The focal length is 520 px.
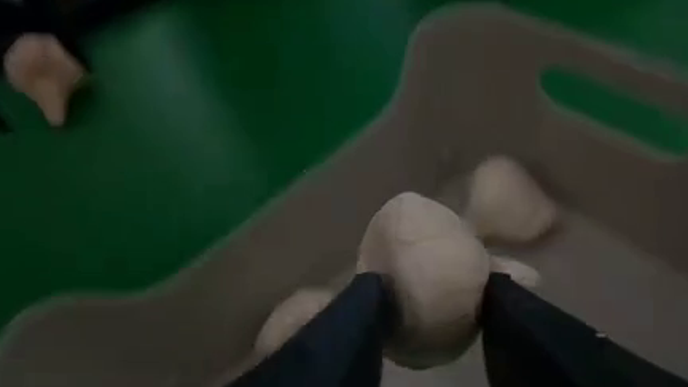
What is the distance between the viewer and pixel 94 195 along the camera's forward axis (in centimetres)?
31.1

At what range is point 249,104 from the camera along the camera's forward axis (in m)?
0.327

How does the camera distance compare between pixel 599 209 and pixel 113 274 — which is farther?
pixel 113 274

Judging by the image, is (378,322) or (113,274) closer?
(378,322)

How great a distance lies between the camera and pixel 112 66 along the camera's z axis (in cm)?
40.6

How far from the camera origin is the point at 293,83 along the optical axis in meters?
0.330

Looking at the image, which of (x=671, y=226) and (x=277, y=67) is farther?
(x=277, y=67)

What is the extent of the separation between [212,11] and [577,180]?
1.064ft

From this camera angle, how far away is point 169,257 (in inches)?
10.30

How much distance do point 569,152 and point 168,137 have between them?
0.236 meters

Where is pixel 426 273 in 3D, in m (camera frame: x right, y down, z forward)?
(0.015, 0.015, 0.095)

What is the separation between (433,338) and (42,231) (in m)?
0.277

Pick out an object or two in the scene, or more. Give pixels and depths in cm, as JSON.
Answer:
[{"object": "whitish garlic bulb", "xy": [422, 292], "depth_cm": 9.4}]

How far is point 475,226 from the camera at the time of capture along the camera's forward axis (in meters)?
0.212

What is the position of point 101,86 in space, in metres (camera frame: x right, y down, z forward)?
(-0.174, -0.077, 0.389)

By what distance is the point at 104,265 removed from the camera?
27.1 cm

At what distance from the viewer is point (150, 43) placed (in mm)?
413

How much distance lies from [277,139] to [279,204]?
118 mm
